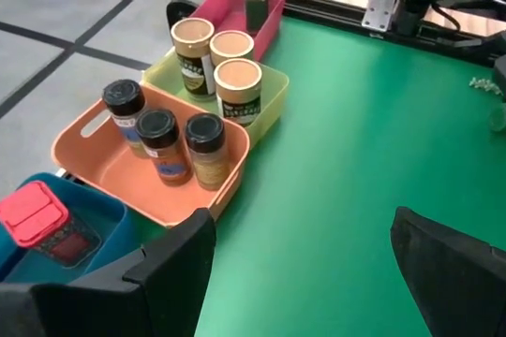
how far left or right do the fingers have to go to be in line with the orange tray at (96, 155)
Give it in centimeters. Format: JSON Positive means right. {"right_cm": -24.9}
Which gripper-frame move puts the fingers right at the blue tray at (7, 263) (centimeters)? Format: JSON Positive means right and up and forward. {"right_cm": -30.8, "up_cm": -15.5, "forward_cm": 18.2}
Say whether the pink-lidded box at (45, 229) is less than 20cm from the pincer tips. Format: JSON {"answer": false}
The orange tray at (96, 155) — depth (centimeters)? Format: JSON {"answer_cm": 40.2}
